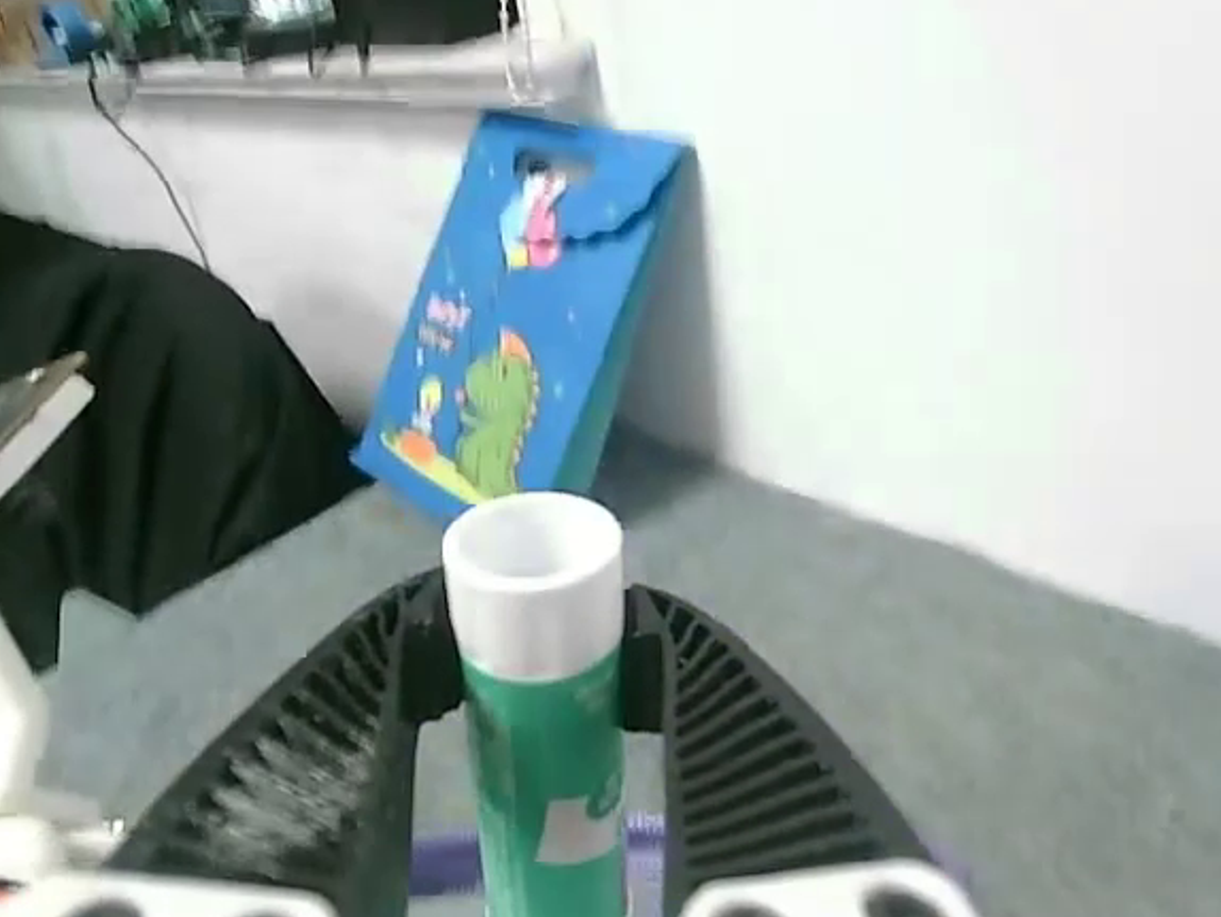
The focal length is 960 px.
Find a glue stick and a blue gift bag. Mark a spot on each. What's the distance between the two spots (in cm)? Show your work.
Glue stick: at (532, 749), depth ≈ 11.7 cm
Blue gift bag: at (526, 315), depth ≈ 60.4 cm
Difference across the image ≈ 11.3 cm
Depth difference = 60.4 - 11.7 = 48.7 cm
Total distance = √(difference across the image² + depth difference²) = √(11.3² + 48.7²) = 50.0 cm
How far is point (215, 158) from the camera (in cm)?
104.6
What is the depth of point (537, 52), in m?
0.583
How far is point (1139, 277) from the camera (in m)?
0.404
